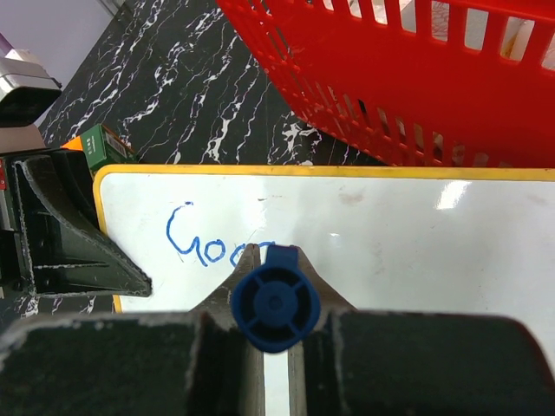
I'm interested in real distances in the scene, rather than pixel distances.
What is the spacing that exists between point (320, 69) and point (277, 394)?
0.23 m

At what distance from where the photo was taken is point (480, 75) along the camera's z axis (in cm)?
15.3

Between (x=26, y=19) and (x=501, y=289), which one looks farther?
(x=26, y=19)

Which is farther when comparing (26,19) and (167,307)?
(26,19)

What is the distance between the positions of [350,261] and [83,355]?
17.2 centimetres

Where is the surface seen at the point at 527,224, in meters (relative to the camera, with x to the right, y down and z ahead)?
(0.116, 0.006, 0.158)

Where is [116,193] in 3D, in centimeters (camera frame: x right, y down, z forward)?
(-11.6, -1.3, 23.9)

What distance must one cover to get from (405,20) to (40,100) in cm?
23.5

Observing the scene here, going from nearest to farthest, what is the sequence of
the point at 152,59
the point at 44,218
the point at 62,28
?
the point at 44,218 → the point at 152,59 → the point at 62,28

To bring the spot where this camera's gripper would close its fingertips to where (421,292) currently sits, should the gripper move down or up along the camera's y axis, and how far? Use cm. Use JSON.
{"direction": "down", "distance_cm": 2.5}

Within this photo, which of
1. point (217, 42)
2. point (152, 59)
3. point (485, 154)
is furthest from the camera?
point (152, 59)

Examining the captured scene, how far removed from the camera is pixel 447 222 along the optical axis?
0.17 metres

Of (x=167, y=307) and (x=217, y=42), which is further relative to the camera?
(x=217, y=42)

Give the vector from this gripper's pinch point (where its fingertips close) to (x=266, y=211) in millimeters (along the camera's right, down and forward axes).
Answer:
(-7, -20, 55)

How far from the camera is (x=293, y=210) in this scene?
0.20 m

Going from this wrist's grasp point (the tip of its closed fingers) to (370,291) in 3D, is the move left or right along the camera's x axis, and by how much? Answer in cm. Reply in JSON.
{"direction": "right", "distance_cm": 5.3}

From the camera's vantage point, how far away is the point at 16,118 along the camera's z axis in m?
0.23

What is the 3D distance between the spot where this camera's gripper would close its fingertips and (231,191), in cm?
7.4

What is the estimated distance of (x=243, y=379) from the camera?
6.5 cm

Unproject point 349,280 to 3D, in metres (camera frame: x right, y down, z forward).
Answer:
(0.040, 0.040, 0.197)

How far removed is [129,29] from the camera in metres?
0.64

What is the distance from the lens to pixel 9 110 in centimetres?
21.7

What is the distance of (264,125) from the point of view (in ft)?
1.39

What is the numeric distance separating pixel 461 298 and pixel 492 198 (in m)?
0.06

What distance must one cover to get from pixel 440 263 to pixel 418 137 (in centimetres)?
10.8

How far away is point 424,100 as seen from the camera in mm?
198

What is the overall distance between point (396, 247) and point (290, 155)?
23.1 cm
